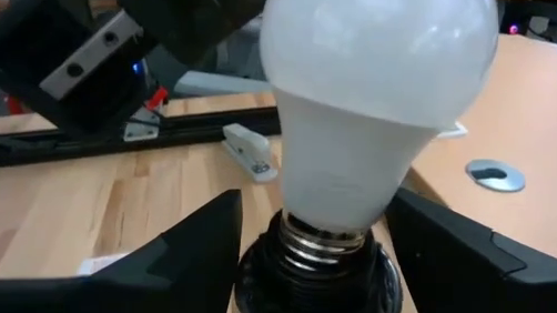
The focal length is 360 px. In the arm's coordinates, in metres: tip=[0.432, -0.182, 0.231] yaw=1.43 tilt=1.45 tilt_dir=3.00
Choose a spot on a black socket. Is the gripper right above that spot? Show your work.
Black socket: at (315, 285)
Spot straight below the gripper: below the picture
Offset right in the picture ~ -0.005 m
Offset up in the picture ~ -0.022 m (as if seen from straight overhead; perspective puts the point's pixel above the landing spot)
Picture right, in the arm's axes = (cos(yaw), sin(yaw)) = (cos(1.43), sin(1.43)) = (0.140, 0.990)
Picture up, in the arm's axes = (-sin(yaw), cos(yaw)) = (-0.990, 0.140)
Move = offset right * picture right + offset up * picture up = -0.005 * (0.140, 0.990) + (-0.022) * (-0.990, 0.140) = (0.021, -0.008) m
New position = tip + move = (0.432, -0.182) + (0.021, -0.008) = (0.453, -0.190) m
Distance to move = sqrt(0.021**2 + (-0.008)**2) = 0.022 m
Lined up (within 0.02 m)? 0.022 >= 0.02, so no
